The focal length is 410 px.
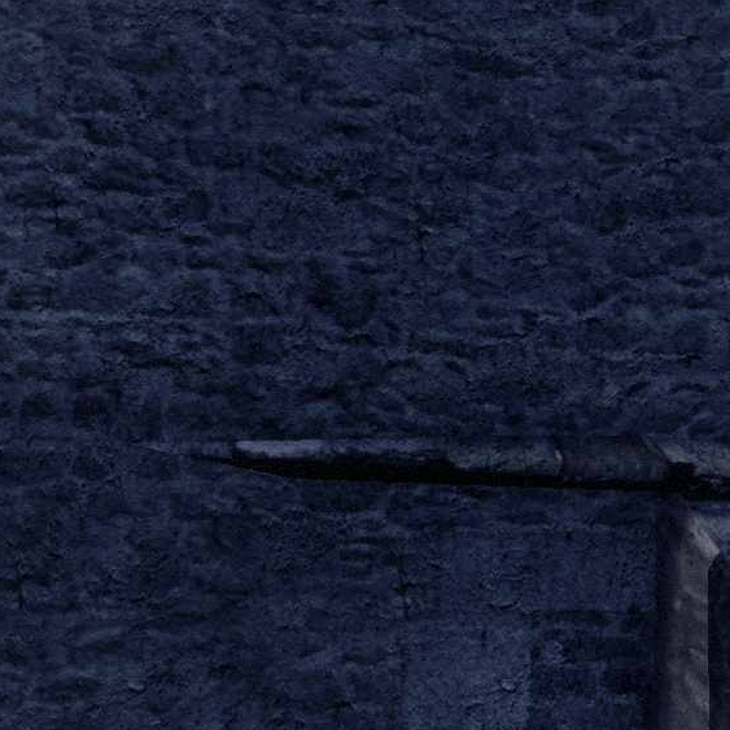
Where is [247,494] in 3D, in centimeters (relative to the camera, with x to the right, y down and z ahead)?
(-62, 67, 214)

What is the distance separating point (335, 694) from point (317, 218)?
248cm

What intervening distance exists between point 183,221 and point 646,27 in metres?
2.93

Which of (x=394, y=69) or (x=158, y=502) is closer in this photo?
(x=158, y=502)

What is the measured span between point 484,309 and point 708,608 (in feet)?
5.90

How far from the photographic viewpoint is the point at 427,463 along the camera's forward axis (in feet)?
7.19

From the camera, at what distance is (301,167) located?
7.23ft

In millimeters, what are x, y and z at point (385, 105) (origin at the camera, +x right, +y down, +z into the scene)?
(110, -1452, 2277)

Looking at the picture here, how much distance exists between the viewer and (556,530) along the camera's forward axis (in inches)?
93.0

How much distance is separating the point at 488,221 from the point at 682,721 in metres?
2.77

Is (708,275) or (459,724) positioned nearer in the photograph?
(459,724)

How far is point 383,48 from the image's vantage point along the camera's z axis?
7.50ft

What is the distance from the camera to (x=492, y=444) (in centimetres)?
228

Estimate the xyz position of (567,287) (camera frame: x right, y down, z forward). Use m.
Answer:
(1.14, -0.44, 2.39)

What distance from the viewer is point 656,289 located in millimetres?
2447

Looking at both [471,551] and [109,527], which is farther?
[471,551]

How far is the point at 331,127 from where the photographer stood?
223 centimetres

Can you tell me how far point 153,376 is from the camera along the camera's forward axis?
2084 mm

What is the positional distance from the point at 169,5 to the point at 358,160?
1312 mm

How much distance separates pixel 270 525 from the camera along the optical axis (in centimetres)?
215

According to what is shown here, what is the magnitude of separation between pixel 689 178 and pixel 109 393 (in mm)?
3436
